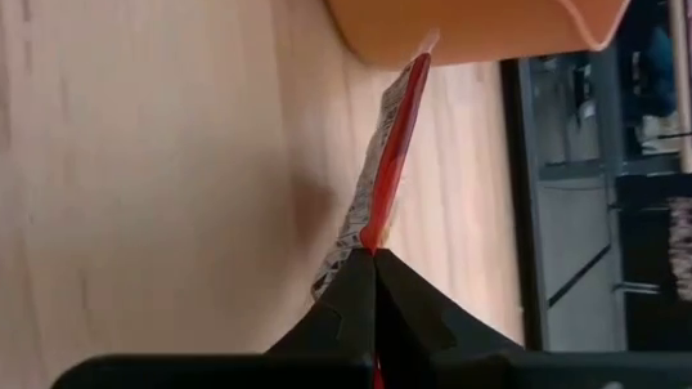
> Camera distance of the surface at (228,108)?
18.3 cm
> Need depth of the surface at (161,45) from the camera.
16.1 cm
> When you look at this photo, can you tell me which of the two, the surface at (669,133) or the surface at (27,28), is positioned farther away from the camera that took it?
The surface at (669,133)
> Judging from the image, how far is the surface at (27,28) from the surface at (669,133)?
280.0 cm
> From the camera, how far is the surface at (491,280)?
38.4 cm
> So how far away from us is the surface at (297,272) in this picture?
21.1 cm
